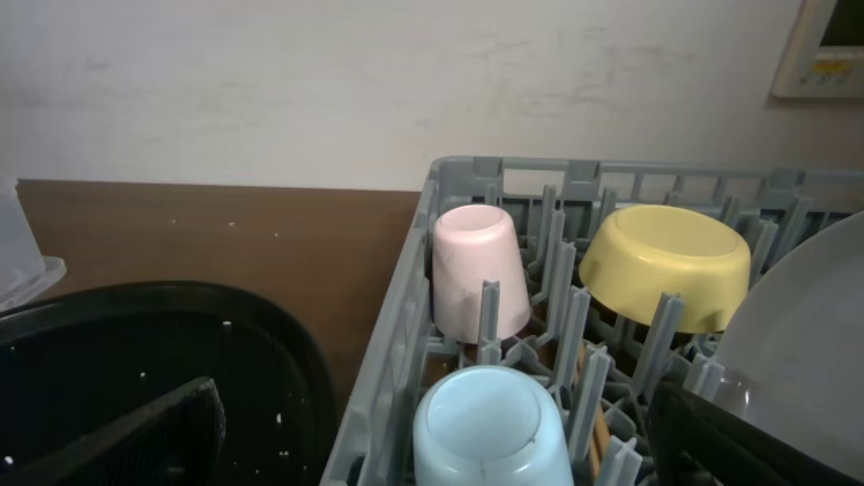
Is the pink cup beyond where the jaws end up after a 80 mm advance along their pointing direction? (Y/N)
Y

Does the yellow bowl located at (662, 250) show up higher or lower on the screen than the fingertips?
higher

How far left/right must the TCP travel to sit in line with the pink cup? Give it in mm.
right: 31 mm

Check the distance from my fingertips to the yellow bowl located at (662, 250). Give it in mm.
255 mm

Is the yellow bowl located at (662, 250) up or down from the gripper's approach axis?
down

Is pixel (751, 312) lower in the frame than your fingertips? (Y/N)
N

